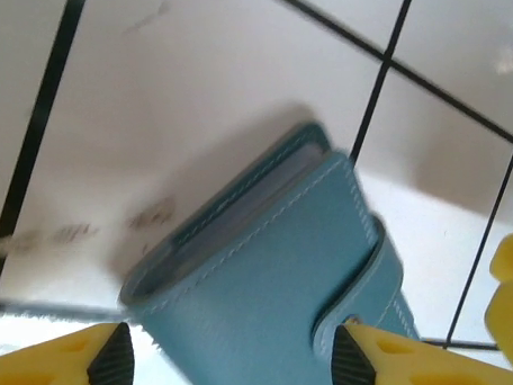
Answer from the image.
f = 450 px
[request] Find: distance between gripper tips and the card holder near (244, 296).
(a) 26 millimetres
(b) 6 millimetres
(c) 13 millimetres
(d) 3 millimetres
[reply] a
